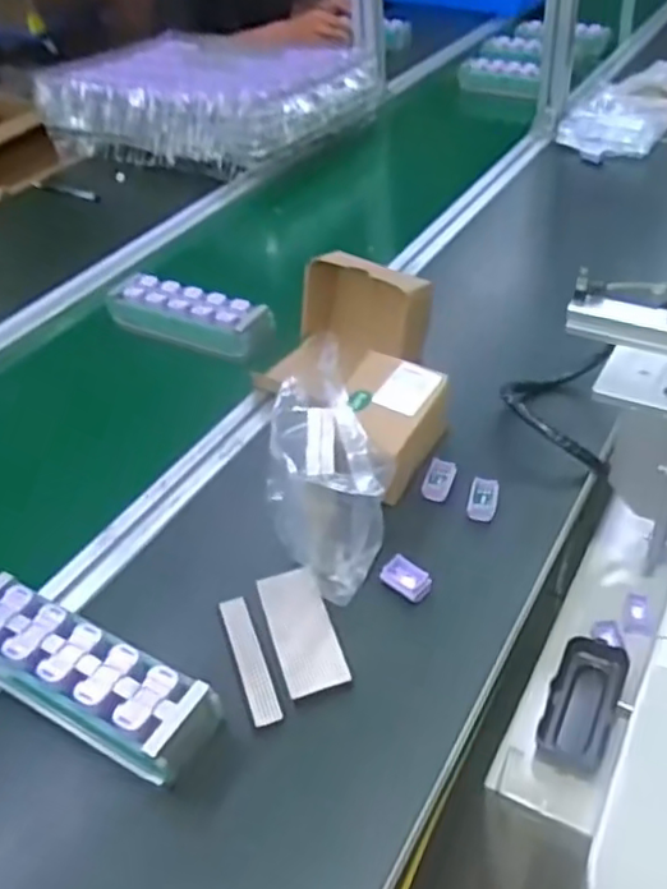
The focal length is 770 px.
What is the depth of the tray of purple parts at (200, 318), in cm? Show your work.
Edge pixels: (107, 294), (270, 339)
Real size ≈ 19.3 cm
Apparent size = √((270 − 107)² + (339 − 294)²) = 169 px
Distance = focal length × real size ÷ apparent size = 770 × 19.3 ÷ 169 = 87.9 cm
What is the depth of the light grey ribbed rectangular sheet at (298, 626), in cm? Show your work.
Edge pixels: (282, 573), (322, 691)
Real size ≈ 9.0 cm
Apparent size = √((322 − 282)² + (691 − 573)²) = 125 px
Distance = focal length × real size ÷ apparent size = 770 × 9.0 ÷ 125 = 55.4 cm
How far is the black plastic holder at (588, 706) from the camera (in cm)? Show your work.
Edge pixels: (601, 639), (562, 769)
Real size ≈ 11.0 cm
Apparent size = √((601 − 562)² + (769 − 639)²) = 136 px
Distance = focal length × real size ÷ apparent size = 770 × 11.0 ÷ 136 = 62.3 cm
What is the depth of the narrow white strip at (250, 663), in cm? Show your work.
Edge pixels: (231, 598), (269, 725)
Real size ≈ 9.3 cm
Apparent size = √((269 − 231)² + (725 − 598)²) = 133 px
Distance = focal length × real size ÷ apparent size = 770 × 9.3 ÷ 133 = 53.8 cm
